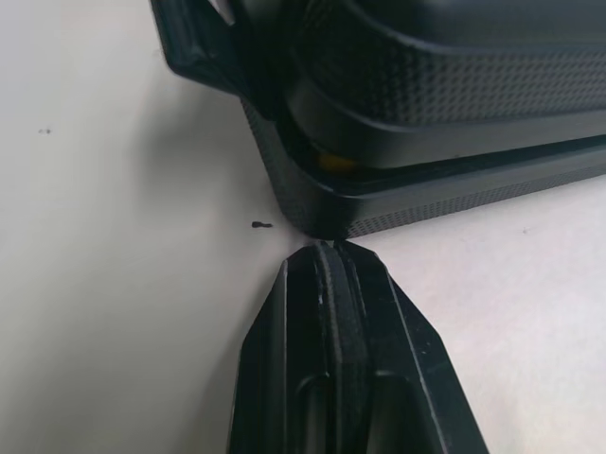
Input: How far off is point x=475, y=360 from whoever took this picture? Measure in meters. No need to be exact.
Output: 0.09 meters.
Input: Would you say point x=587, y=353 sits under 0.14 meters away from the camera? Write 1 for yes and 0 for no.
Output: 1
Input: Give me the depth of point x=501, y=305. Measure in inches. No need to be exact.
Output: 4 inches.
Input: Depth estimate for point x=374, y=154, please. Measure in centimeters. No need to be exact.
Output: 6 centimeters.
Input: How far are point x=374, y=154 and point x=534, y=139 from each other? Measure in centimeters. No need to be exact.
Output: 4 centimeters.
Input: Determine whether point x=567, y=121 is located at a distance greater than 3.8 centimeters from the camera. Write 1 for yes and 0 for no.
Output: 1
